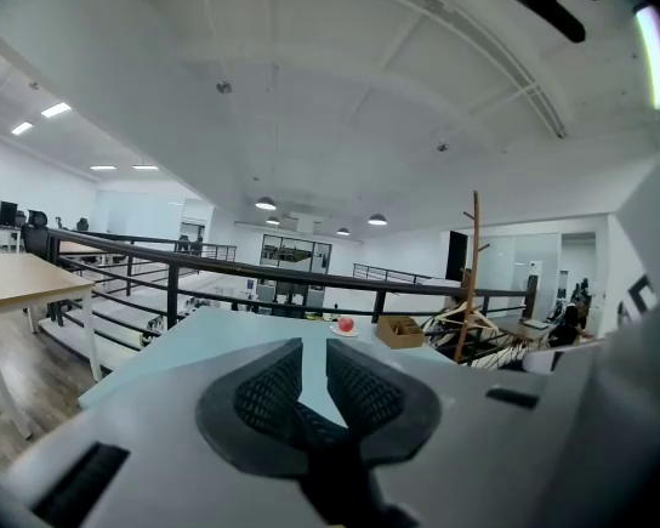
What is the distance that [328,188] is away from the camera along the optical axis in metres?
5.50

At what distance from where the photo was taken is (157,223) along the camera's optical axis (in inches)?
157.79

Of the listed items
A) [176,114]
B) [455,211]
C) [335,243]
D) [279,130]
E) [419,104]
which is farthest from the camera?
[335,243]

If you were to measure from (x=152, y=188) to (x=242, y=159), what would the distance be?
11.170 ft

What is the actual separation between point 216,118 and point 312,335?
414.4cm

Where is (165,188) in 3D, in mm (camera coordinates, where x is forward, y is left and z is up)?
(4123, 5118, 2292)

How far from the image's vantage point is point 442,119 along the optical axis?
2345 mm

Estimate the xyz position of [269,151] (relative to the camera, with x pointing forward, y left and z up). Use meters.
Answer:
(3.700, 1.387, 2.669)

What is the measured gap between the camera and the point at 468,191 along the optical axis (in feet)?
11.24

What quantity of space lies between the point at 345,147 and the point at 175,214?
512.3 centimetres

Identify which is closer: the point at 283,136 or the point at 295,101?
the point at 295,101

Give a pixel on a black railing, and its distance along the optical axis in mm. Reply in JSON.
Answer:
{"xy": [168, 257], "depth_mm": 909}

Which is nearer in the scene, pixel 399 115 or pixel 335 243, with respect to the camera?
pixel 399 115

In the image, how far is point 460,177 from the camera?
11.624 feet

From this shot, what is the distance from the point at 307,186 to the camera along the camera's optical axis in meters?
5.40

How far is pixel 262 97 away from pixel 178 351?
3.55 m

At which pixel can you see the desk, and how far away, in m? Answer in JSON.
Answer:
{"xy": [205, 334], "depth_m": 0.637}

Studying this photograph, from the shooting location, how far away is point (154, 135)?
4.788 ft

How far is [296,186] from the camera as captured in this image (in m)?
5.44
